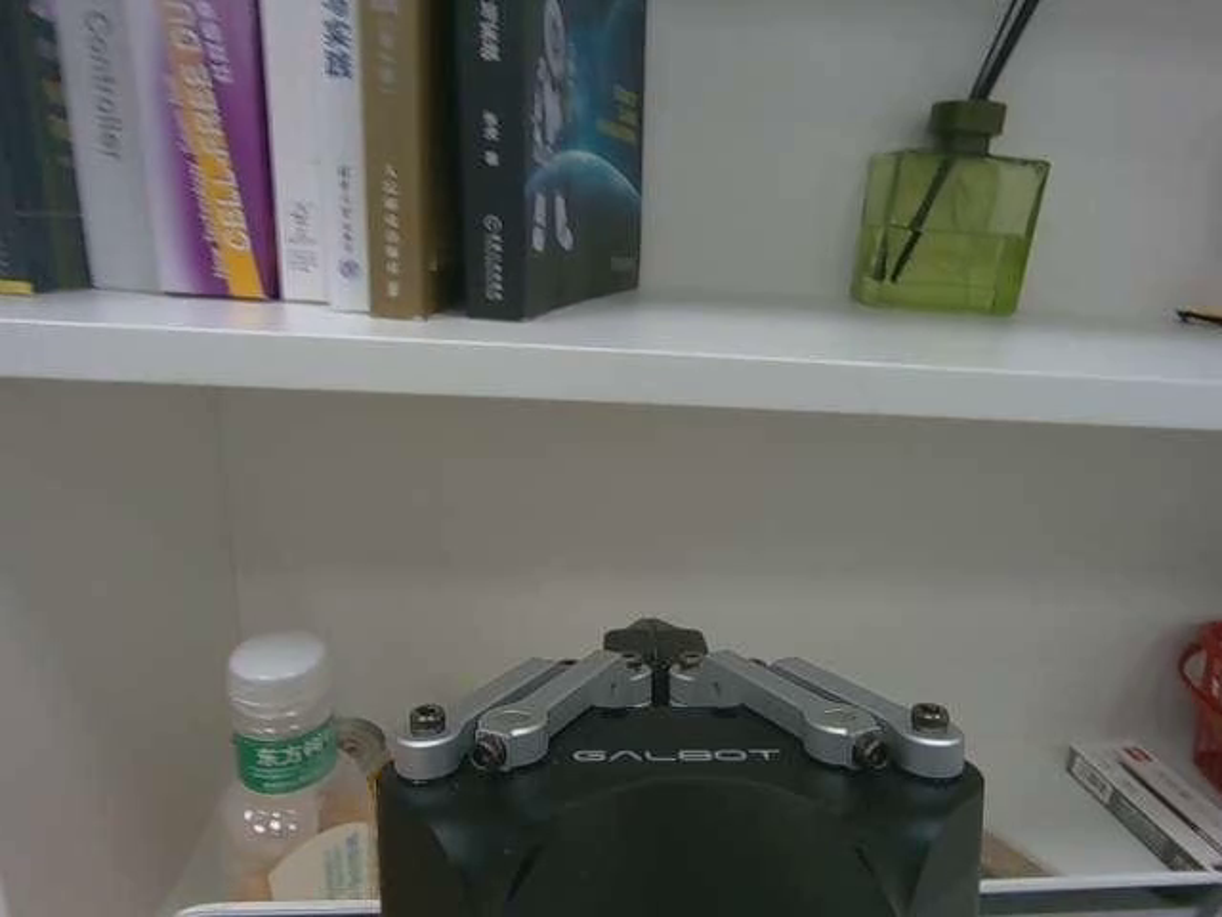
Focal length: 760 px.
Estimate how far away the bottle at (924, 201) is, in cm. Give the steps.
Real span ~ 8.1 cm
Endpoints: (865, 193), (1035, 218)
Apparent span = sqrt((1035 - 865)**2 + (218 - 193)**2) = 172 px
Depth = focal length * real span / apparent span = 760 * 8.1 / 172 = 35.8 cm
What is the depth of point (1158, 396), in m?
0.231
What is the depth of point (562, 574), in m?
0.436
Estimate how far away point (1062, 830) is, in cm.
42.8
